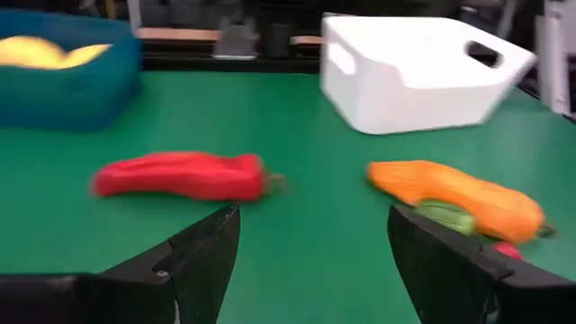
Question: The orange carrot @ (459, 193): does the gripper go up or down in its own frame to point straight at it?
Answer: down

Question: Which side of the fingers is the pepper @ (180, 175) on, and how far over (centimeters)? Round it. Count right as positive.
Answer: -9

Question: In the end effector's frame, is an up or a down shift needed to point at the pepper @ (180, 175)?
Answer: down

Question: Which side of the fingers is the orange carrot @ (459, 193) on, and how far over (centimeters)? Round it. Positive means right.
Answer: 11

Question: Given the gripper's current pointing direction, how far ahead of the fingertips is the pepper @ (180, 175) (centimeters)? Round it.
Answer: 9

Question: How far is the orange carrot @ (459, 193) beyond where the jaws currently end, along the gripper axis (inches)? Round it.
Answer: 4

